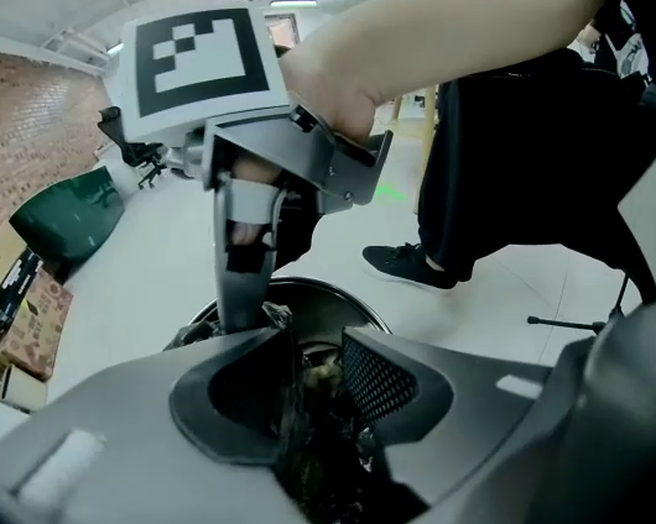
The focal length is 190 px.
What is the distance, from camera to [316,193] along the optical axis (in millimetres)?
125

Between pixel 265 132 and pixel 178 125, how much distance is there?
0.042m

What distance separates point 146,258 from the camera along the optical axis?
2.433 feet

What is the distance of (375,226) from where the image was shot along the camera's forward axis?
0.702 meters

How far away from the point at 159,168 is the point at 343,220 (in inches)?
101.20

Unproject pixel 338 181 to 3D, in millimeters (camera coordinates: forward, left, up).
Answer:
(122, -8, 56)

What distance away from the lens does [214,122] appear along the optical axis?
0.061 m

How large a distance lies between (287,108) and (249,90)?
0.021 meters

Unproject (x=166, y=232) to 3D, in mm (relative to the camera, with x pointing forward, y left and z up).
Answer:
(866, 955, 150)

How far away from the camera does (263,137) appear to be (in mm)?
77

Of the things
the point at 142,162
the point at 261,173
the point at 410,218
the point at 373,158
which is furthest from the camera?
the point at 142,162

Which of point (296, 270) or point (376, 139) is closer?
point (376, 139)

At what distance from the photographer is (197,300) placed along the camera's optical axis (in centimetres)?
56.2

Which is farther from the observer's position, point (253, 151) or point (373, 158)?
point (373, 158)

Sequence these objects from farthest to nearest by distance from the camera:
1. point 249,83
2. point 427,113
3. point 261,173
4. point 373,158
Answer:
point 427,113
point 373,158
point 261,173
point 249,83

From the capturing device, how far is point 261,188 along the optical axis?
0.096 metres

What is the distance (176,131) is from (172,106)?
0.015 meters

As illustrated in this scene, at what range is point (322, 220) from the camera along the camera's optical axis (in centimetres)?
75.7

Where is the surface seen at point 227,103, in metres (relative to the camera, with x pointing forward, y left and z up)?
(0.059, 0.045, 0.072)

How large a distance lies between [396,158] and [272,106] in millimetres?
1273

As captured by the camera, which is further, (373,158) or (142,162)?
(142,162)

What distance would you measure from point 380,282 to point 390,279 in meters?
0.030

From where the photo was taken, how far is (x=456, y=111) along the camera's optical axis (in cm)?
18.7
